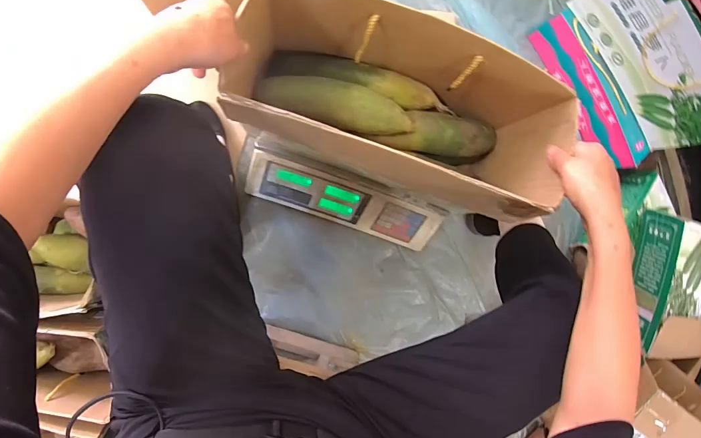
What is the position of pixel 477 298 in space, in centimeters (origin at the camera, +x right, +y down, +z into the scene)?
(26.2, 15.1, 78.9)

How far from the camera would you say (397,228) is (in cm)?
71.0

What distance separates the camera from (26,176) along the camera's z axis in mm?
170

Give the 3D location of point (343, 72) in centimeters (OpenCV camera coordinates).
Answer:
(-0.1, -18.8, 50.6)

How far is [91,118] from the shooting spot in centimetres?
20.8

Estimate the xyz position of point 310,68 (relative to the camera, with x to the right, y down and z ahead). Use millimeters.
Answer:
(-45, -201, 520)

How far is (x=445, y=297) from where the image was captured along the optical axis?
2.510ft

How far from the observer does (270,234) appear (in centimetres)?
70.4

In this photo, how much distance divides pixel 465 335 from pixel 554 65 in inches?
26.16

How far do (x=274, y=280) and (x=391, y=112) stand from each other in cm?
37.1

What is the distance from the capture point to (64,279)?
0.564 meters

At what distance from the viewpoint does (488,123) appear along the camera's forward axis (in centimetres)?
56.9

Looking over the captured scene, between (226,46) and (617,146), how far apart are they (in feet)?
2.580

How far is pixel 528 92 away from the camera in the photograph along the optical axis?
437 millimetres

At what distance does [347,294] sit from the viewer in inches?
28.82

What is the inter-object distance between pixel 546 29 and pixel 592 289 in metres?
0.645

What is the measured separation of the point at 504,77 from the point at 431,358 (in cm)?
32.3
